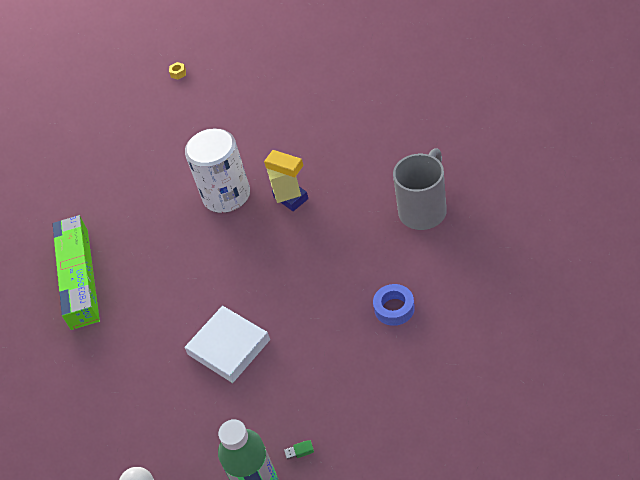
Along the camera's viewing axis, the mug at column 421, row 202 is 1.32 m out.
Between the can at column 217, row 170 and the plug at column 299, row 450, the one more in the foreground is the plug.
Measured from the camera, point column 178, row 429 is 1.22 m away.
Looking through the camera, point column 194, row 267 is about 1.38 m away.
Point column 20, row 241 sits 1.47 m from the camera.
In this image, the depth of point column 424, row 159 is roughly 1.34 m.
From the viewpoint of this photo, point column 430, row 204 is 1.32 m away.
